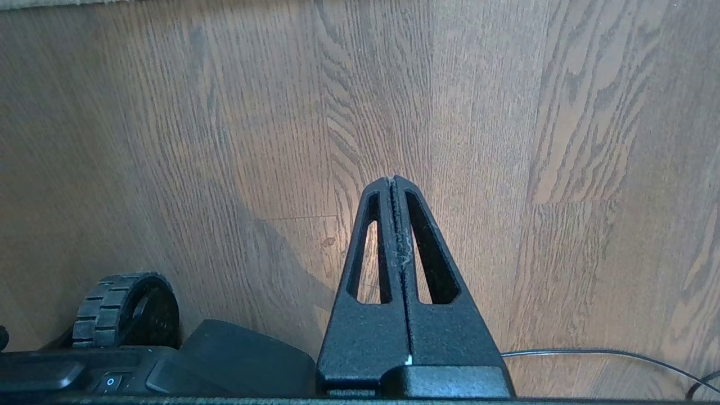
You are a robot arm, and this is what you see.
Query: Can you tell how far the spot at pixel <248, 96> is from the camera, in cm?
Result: 42.5 centimeters
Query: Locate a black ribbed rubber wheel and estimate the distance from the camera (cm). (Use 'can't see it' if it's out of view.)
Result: <124, 310>, 43.3 centimeters
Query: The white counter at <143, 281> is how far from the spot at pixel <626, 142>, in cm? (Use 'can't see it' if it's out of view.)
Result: can't see it
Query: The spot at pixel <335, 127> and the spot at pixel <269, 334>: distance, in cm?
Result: 34.6 centimeters
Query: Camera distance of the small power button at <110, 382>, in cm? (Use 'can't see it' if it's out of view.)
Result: 33.4 centimeters
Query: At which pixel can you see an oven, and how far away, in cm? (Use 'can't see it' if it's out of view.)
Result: can't see it
